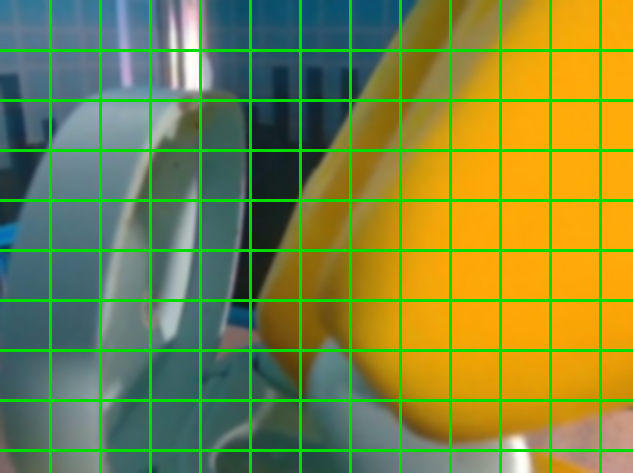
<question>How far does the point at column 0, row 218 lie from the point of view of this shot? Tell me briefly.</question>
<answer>Roughly 0.639m.</answer>
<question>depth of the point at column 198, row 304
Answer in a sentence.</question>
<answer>I'd say 0.093m.</answer>
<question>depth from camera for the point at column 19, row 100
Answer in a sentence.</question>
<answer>The camera is 0.641m from the point at column 19, row 100.</answer>
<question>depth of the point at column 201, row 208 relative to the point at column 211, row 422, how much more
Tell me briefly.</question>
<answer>Just about 0.021m.</answer>
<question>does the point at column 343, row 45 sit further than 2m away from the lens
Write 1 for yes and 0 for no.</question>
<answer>0</answer>
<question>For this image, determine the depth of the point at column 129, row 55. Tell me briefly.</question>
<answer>Roughly 0.753m from the viewpoint.</answer>
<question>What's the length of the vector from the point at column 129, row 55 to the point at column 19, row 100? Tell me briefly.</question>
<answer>Somewhere around 0.152m.</answer>
